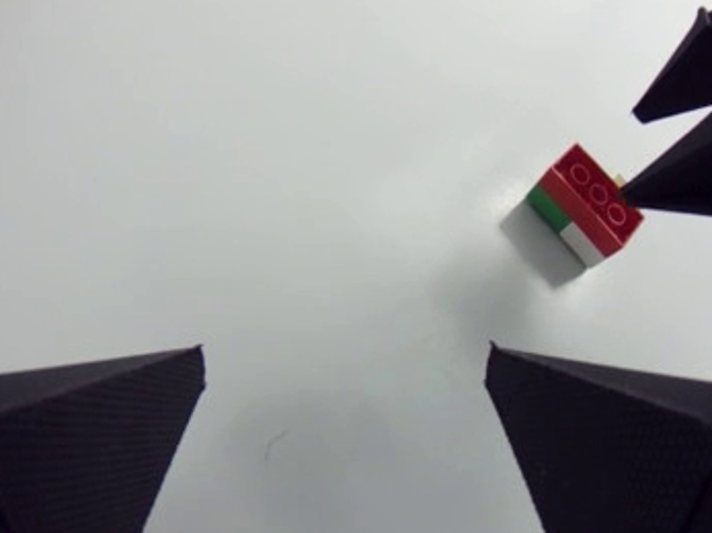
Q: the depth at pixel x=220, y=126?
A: About 0.280 m
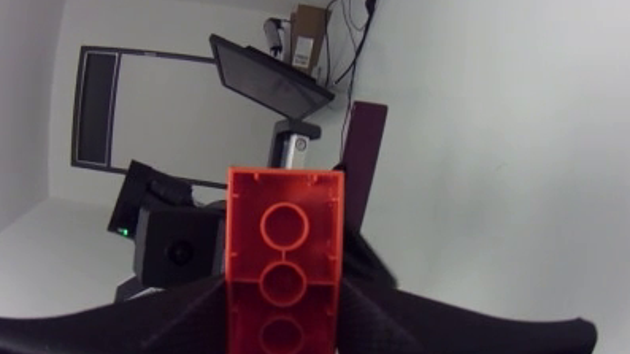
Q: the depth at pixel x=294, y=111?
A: About 1.372 m
